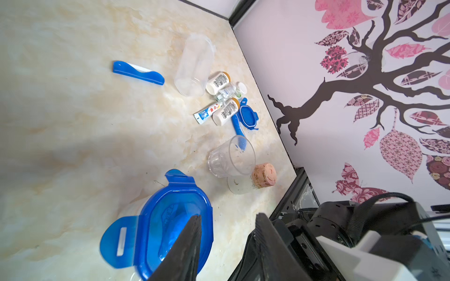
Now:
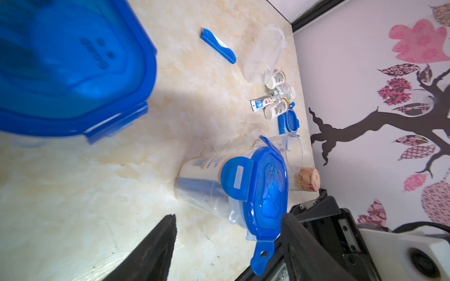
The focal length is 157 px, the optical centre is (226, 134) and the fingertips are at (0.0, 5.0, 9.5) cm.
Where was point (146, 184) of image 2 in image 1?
[75, 254]
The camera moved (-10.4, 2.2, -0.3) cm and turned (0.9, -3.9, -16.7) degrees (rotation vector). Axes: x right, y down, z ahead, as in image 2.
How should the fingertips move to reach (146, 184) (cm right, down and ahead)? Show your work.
In image 1: (75, 254)
Lens distortion: small
Corrected for the turn = (75, 254) rotated by (-0.9, 3.9, 16.7) degrees = (67, 205)
Shift in x = 67 - 146 = -79 px
Pixels from centre = 67 - 226 = -159 px
Depth = (focal length * move right - pixels from centre * move ahead) / shift = (157 * (-10.4) - (-159) * (-0.3)) / (-79) = (-1632.8 - 47.7) / (-79) = -1680.5 / (-79) = 21.3 cm
Right of the camera ~ -10.9 cm
Down from the camera ~ 6.4 cm
From the fingertips = (right, down, depth) - fingertips = (-10.9, 6.4, 21.3) - (0.0, 5.0, 9.5) = (-10.9, 1.4, 11.8) cm
Between the fingers? no
